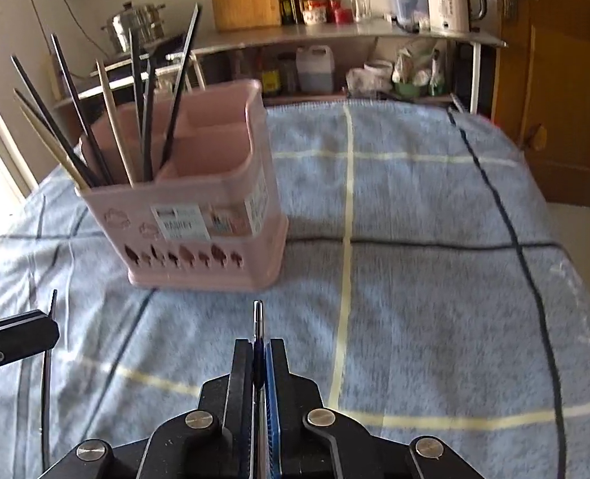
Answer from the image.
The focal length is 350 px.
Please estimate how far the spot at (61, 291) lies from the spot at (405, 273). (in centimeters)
33.8
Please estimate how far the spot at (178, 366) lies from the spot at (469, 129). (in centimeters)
47.1
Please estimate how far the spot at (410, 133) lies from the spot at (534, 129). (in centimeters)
117.8
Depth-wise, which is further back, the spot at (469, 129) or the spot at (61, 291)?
spot at (469, 129)
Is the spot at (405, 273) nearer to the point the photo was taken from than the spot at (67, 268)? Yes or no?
Yes.
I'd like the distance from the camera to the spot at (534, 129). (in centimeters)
116.5
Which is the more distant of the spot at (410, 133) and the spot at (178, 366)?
spot at (410, 133)
